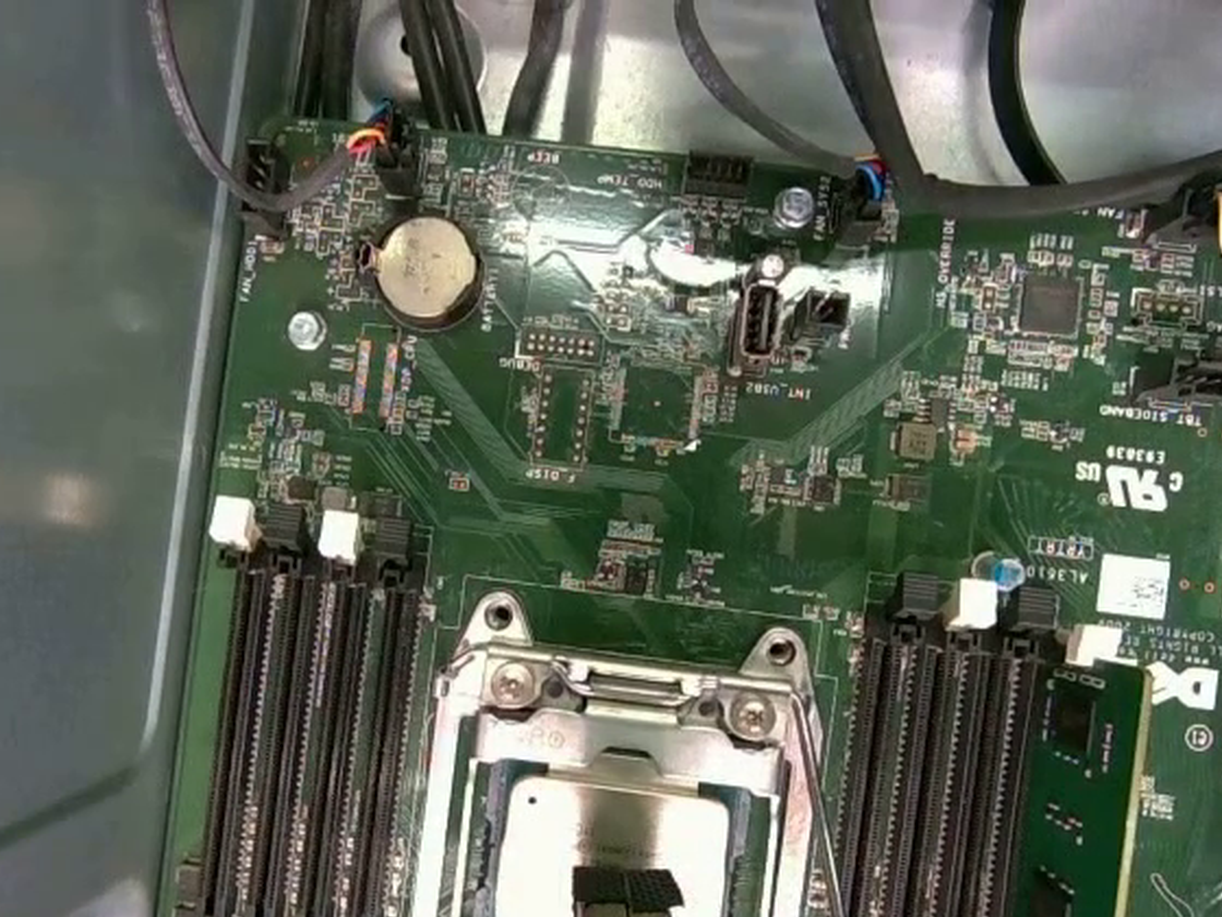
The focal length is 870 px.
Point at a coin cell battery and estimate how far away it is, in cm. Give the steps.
Pixel: (426, 271)
Edge pixels: (403, 221), (454, 324)
Apparent size = sqrt((454 - 403)**2 + (324 - 221)**2) = 115 px
True size ~ 2.2 cm
Distance = focal length * true size / apparent size = 870 * 2.2 / 115 = 16.6 cm
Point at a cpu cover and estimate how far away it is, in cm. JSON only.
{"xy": [614, 741], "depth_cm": 16.5}
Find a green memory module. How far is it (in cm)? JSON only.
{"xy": [1070, 852], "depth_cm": 14.7}
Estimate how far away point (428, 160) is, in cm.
17.5
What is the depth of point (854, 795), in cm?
16.7
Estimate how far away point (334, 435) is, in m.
0.175
